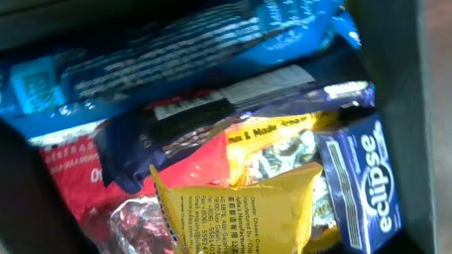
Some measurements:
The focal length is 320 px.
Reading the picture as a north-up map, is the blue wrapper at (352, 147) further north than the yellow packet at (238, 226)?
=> Yes.
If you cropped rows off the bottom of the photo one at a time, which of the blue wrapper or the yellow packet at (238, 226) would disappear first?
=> The yellow packet.
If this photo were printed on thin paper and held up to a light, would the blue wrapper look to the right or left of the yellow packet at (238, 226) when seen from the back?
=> Left.
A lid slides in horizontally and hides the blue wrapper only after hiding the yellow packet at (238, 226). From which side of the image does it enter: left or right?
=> Left.
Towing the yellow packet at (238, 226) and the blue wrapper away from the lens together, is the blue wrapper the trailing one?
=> No.
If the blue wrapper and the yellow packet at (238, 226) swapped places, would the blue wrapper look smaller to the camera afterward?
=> No.
